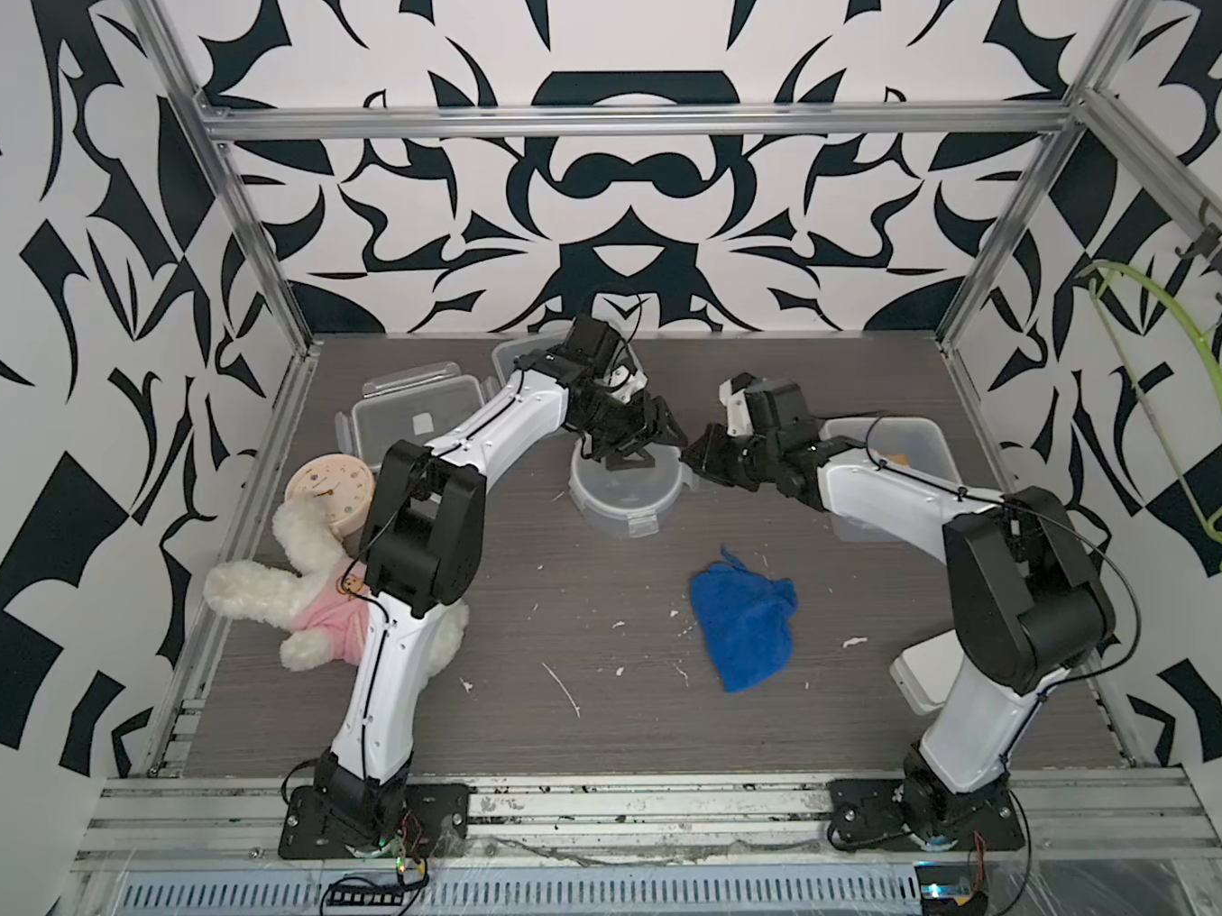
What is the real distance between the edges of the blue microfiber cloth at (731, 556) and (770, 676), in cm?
16.3
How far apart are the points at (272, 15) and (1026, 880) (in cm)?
130.5
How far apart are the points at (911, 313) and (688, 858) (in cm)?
95.0
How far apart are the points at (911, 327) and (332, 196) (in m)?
1.029
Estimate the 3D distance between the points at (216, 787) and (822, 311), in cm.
113.7
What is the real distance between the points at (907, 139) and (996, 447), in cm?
52.4
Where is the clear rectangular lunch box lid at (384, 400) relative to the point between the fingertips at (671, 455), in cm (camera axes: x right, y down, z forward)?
-45.4, -7.7, 18.9
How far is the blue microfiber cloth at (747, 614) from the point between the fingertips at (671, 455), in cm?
22.7
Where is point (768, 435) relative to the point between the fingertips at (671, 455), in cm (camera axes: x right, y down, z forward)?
8.8, -3.5, -18.4
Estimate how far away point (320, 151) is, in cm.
99.4
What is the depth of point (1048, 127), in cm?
95.6
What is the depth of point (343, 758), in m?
0.645
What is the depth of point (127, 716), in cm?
81.4
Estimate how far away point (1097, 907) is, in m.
0.702
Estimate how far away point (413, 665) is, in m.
0.624
